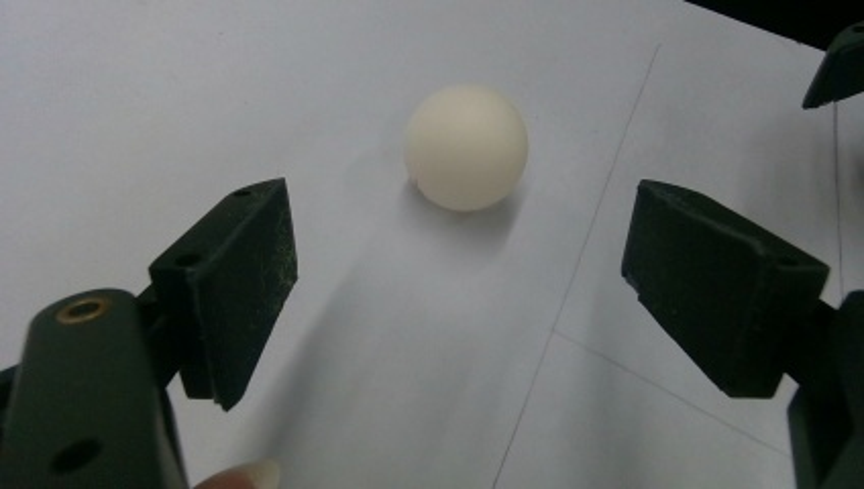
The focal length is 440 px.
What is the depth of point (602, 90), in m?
0.21
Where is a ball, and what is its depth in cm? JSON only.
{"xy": [467, 147], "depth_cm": 12.6}
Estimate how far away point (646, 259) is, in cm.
9.3
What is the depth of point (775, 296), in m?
0.07
